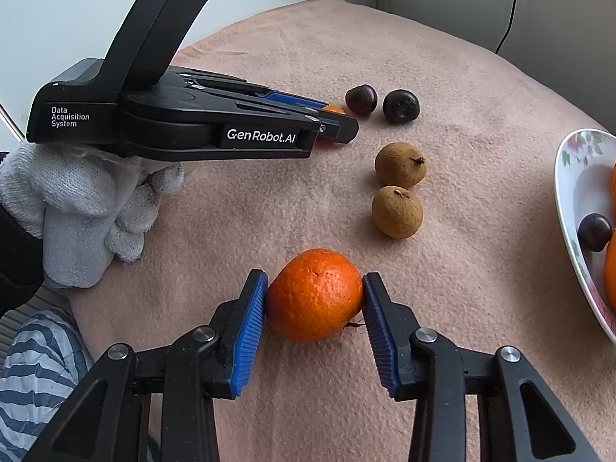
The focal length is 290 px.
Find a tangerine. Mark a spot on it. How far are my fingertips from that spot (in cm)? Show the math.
Where the fingertips would meet: pixel (313, 285), depth: about 12.9 cm
Tangerine: pixel (313, 298), depth: about 9.9 cm
Ahead = object depth - fingertip depth = 9.9 - 12.9 = -3.0 cm
Right of the fingertips: about 0.0 cm
Down from the fingertips: about -0.4 cm
Distance = sqrt(ahead^2 + right^2 + down^2) = sqrt((-3.0)^2 + 0.0^2 + (-0.4)^2) = 3.0 cm
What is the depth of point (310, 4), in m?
0.36
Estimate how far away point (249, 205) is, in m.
0.17
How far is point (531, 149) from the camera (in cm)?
17.3
